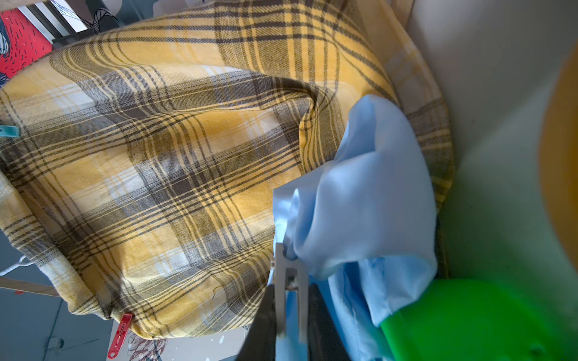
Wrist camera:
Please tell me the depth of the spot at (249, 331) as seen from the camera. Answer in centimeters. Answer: Estimated at 6.9 cm.
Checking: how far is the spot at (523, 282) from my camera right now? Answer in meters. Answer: It's 0.122 m away.
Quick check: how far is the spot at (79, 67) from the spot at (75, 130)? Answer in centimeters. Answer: Estimated: 8.9 cm.
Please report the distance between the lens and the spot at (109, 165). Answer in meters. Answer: Approximately 0.263 m.
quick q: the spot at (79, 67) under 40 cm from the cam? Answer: yes
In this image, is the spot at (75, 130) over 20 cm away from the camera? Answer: yes
